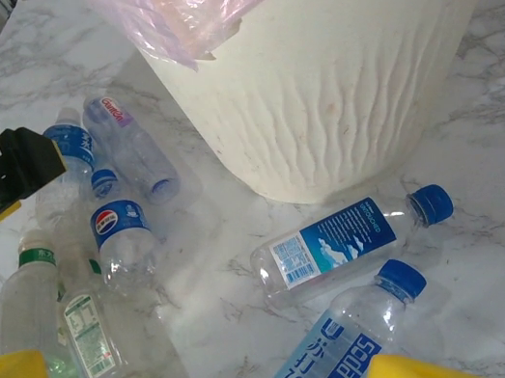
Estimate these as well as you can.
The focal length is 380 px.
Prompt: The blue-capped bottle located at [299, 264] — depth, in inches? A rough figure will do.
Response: 12 in

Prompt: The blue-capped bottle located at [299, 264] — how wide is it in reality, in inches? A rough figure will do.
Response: 2 in

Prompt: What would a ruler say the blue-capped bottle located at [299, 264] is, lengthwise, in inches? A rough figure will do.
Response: 6 in

